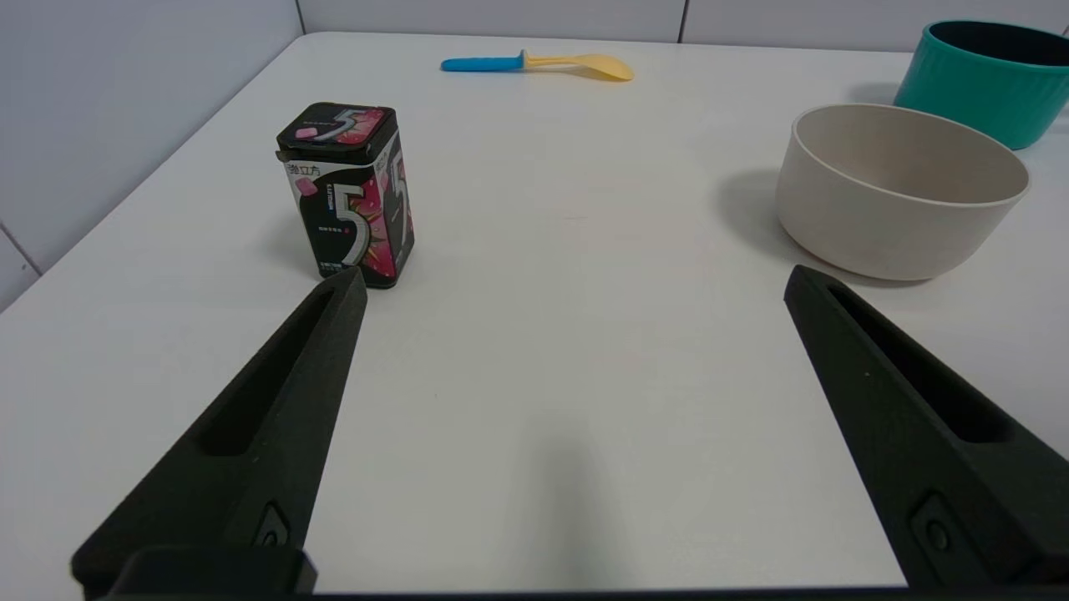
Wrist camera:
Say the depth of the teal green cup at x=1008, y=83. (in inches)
14.8

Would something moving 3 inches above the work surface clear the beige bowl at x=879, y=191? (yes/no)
Yes.

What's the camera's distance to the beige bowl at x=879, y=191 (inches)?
9.7

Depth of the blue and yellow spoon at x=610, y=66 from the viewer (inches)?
19.5

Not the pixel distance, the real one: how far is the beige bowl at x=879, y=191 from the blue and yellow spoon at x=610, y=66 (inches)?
12.4

